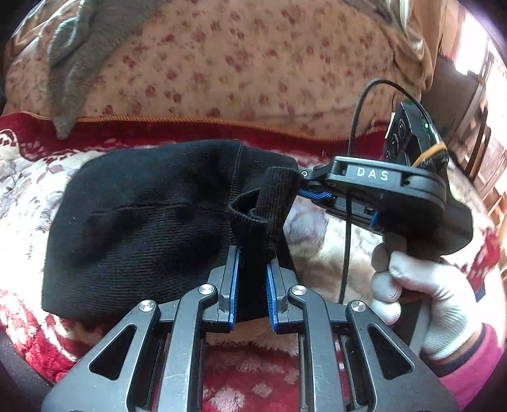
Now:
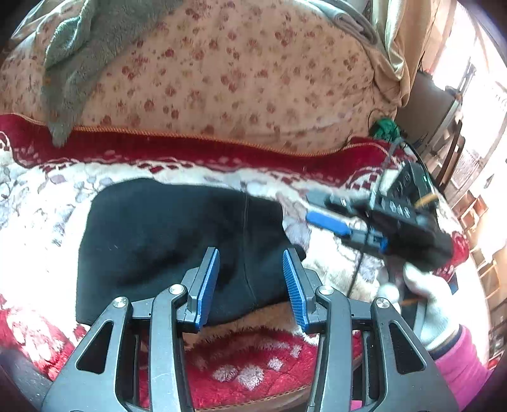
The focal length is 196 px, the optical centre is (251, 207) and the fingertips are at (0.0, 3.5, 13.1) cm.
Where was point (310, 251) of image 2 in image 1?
[325, 246]
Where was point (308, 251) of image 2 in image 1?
[323, 246]
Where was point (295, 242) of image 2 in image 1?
[306, 233]
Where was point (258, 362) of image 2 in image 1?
[239, 386]
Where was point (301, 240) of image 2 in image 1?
[313, 232]
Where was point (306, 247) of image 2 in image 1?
[320, 241]
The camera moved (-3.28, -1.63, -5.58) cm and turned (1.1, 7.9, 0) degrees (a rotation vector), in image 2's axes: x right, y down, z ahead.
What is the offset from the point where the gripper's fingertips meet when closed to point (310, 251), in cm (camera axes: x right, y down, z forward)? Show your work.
Match in image 1: (325, 246)
Lens distortion: small
With the camera's turn undone = (325, 246) rotated by (-1.1, -7.9, 0) degrees = (296, 248)
Parallax in x = 296 - 310 = -14 px
Pixels from centre = 296 - 251 = 45 px
Depth = (focal length * move right - pixels from centre * move ahead) / parallax = (196 * (-3.28) - 45 * (-5.58)) / (-14) = (-642.88 - (-251.1)) / (-14) = -391.78 / (-14) = 28.0 cm
Right of the camera ≈ 8.9 cm
Down from the camera ≈ 6.6 cm
From the fingertips = (right, down, depth) - fingertips = (8.9, 6.6, 28.0) - (0.0, 3.5, 13.1) = (8.9, 3.1, 14.9) cm
Is that point where the fingertips would close? no
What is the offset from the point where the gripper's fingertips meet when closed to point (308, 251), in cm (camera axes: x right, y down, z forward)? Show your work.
Match in image 1: (323, 246)
Lens distortion: small
With the camera's turn undone = (323, 246) rotated by (-1.1, -7.9, 0) degrees = (294, 248)
Parallax in x = 294 - 308 = -14 px
Pixels from centre = 294 - 251 = 43 px
Depth = (focal length * move right - pixels from centre * move ahead) / parallax = (196 * (-3.28) - 43 * (-5.58)) / (-14) = (-642.88 - (-239.94)) / (-14) = -402.94 / (-14) = 28.8 cm
Right of the camera ≈ 8.9 cm
Down from the camera ≈ 6.7 cm
From the fingertips = (right, down, depth) - fingertips = (8.9, 6.7, 28.8) - (0.0, 3.5, 13.1) = (8.9, 3.2, 15.7) cm
Is that point where the fingertips would close? no
